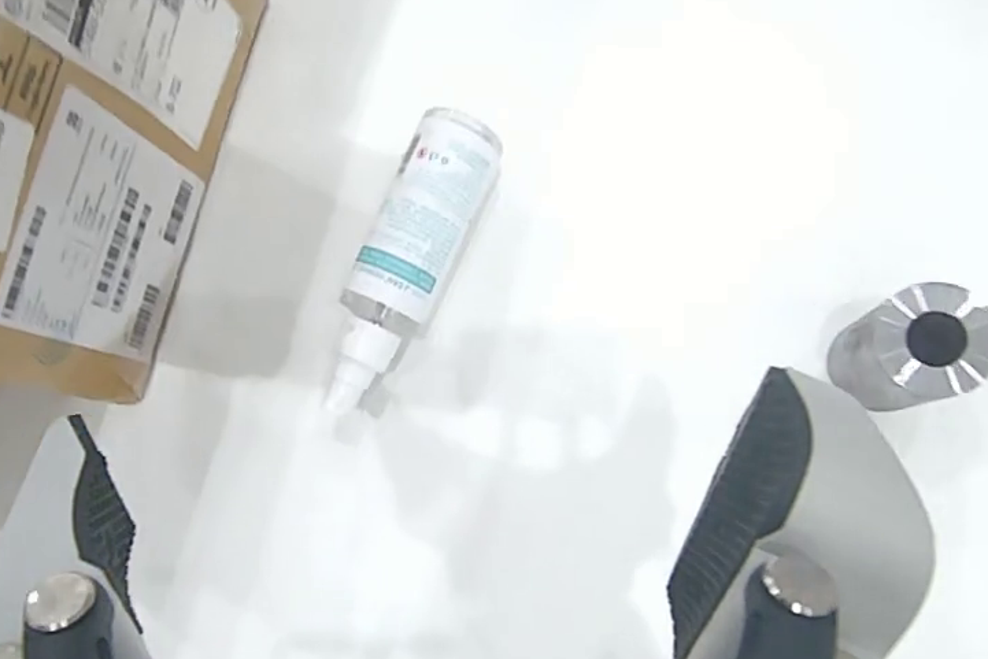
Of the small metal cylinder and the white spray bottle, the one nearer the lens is the small metal cylinder.
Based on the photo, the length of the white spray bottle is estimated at 14.3cm.
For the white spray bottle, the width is 4.1cm.
